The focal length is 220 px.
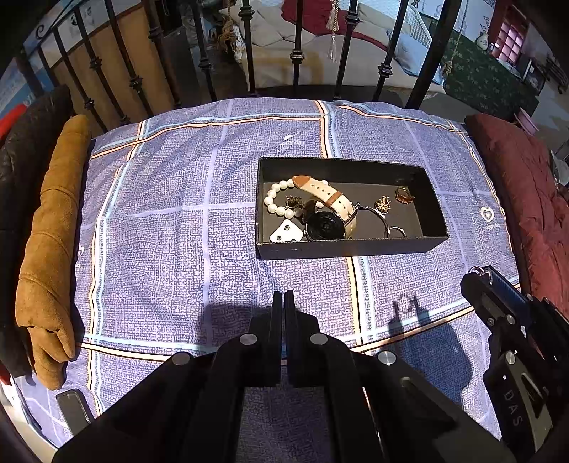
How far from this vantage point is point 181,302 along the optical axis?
0.191 m

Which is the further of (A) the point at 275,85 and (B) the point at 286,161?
(A) the point at 275,85

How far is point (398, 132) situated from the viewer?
0.295 metres

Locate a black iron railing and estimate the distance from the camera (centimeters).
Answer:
(248,53), 37.9 centimeters

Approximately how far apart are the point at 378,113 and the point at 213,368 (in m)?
0.409

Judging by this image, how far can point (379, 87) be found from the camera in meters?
0.446

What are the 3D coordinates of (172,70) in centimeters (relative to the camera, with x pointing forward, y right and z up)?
(40.3, -30.5, 46.2)

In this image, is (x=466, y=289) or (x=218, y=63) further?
(x=218, y=63)

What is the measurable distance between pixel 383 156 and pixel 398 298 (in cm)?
19.8

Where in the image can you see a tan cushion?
[50, 249]

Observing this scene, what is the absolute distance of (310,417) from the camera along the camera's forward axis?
149 millimetres

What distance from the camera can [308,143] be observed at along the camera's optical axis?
0.270 meters

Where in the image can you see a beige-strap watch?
(330, 214)

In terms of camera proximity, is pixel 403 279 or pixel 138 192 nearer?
pixel 403 279

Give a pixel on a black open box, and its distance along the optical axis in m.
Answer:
(348, 246), 0.193 m

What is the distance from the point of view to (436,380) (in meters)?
0.156

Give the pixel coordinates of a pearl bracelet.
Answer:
(276, 203)

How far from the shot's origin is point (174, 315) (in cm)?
18.5

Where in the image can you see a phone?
(75,409)

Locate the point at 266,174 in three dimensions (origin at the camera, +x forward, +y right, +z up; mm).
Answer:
(236, -20, 73)

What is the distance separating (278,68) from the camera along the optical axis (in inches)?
29.48

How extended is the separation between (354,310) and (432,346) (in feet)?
0.349

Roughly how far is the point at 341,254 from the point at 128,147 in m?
0.370
